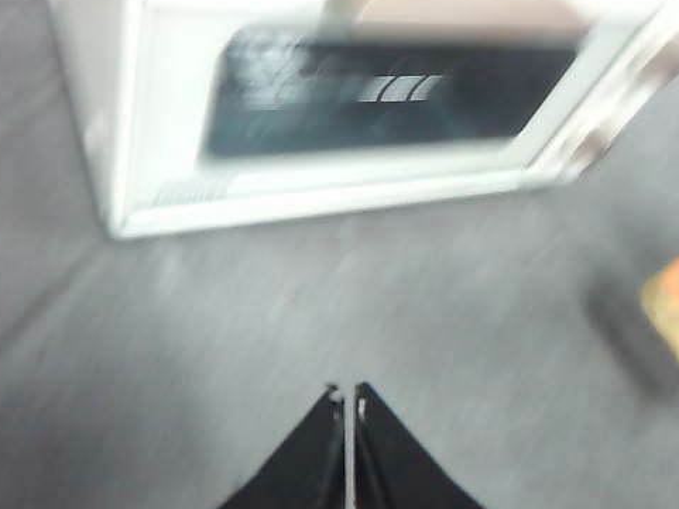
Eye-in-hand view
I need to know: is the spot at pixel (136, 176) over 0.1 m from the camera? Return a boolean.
True
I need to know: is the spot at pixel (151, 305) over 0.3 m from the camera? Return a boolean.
True
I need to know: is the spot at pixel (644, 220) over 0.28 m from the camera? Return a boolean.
True
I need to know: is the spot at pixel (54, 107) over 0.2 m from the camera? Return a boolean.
True
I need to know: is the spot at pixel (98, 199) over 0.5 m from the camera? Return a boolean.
False
